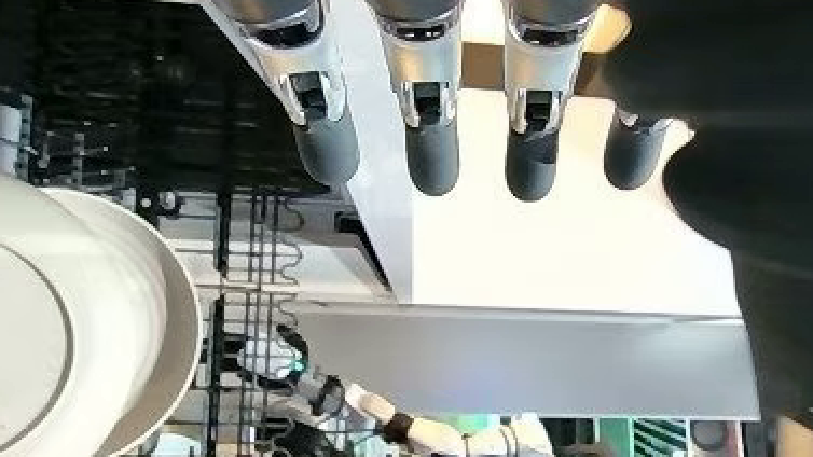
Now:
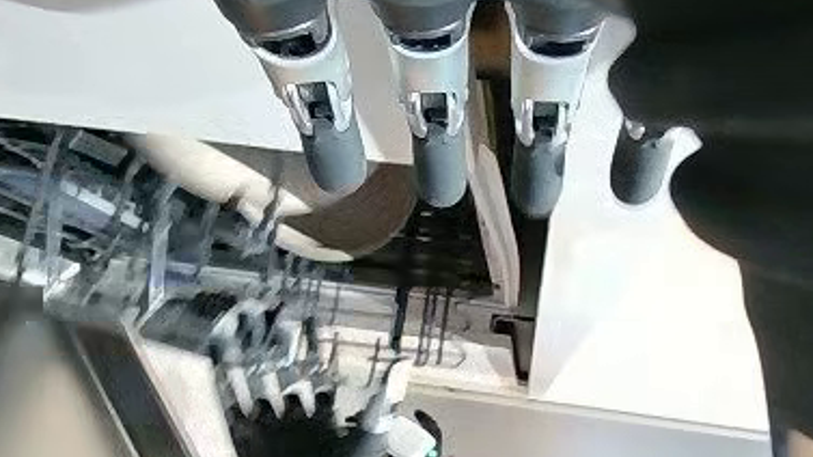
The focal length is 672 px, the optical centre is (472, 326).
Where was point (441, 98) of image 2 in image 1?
moved
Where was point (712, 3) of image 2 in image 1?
on the gripper
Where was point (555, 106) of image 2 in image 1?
moved
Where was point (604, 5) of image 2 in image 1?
on the gripper
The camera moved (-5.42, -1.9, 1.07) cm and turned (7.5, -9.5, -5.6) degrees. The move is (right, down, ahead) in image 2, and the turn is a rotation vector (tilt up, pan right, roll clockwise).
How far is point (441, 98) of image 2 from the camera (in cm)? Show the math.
Match in image 1: it moved, so can't triangulate
Depth ≈ 19.0 cm
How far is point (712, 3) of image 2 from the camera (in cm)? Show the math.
Match in image 1: it moves with the camera, so can't triangulate
Depth ≈ 6.7 cm
